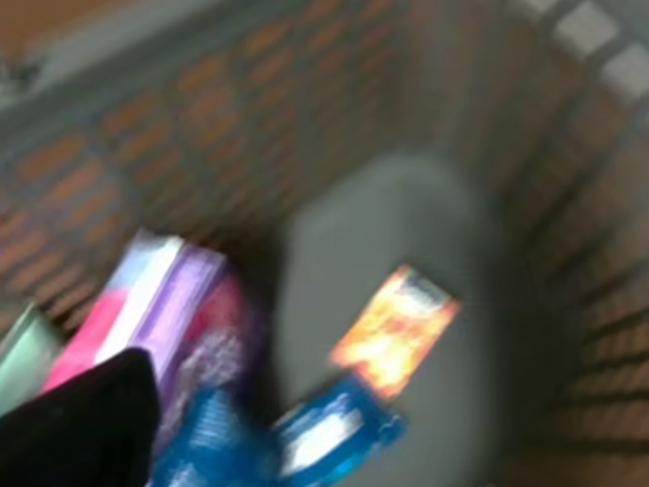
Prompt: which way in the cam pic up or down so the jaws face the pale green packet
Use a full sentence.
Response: In the camera picture, the jaws need to travel toward the pale green packet by going down.

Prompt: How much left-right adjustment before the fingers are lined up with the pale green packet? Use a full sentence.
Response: The arm's lateral step to align the jaws with the pale green packet is 205 mm to the left.

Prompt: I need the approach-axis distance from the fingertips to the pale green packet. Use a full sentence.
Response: Along the tool axis, the pale green packet sits beyond the tool tip by 144 mm.

